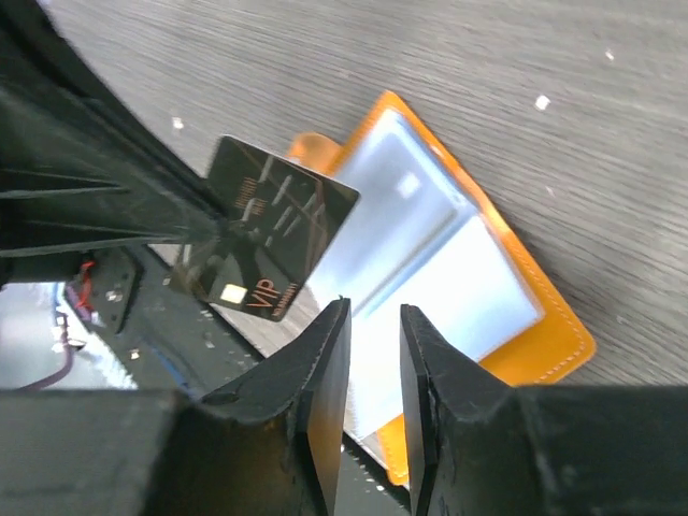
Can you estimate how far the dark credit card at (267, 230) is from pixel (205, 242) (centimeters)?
2.4

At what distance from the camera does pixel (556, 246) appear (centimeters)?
18.3

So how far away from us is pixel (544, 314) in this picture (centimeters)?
16.8

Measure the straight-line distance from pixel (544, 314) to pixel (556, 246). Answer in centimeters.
3.2

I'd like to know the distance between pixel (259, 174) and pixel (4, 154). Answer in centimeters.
7.7

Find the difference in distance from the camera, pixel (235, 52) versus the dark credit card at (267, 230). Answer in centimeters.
13.5

